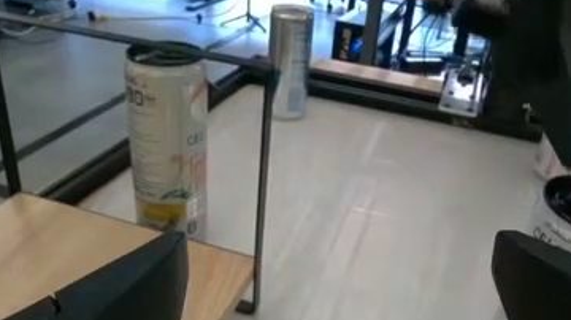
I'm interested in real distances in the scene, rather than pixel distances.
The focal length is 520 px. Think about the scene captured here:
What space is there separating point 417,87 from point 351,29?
211.4 centimetres

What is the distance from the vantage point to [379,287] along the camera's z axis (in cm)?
40.4

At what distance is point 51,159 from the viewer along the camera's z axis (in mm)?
2169

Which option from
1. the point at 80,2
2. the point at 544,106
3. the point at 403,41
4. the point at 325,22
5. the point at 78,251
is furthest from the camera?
the point at 80,2

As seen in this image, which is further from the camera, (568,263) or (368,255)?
(368,255)

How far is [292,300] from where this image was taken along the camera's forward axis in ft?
1.267

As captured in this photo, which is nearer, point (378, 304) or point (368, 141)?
point (378, 304)

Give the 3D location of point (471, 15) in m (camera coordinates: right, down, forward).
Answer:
(0.090, -0.070, 0.247)

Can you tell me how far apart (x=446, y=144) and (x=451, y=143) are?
0.010 metres

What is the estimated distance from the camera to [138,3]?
4.024m

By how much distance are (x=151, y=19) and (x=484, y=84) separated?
11.042ft

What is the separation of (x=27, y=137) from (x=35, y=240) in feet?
7.303

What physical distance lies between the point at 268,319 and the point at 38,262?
6.22 inches

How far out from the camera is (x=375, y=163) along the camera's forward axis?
1.952 feet

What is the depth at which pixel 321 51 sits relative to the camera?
3312 mm

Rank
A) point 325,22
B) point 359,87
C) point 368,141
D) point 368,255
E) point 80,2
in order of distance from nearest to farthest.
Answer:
point 368,255 < point 368,141 < point 359,87 < point 325,22 < point 80,2

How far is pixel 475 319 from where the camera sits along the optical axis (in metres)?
0.380

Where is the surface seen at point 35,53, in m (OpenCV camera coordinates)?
(-1.627, -0.697, 3.368)

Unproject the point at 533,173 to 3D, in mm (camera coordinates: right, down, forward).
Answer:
(292, 16, 597)

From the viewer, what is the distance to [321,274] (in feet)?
1.356

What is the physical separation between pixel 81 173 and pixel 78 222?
0.476 feet

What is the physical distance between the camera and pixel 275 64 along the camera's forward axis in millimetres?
653

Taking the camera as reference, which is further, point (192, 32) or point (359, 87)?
point (192, 32)
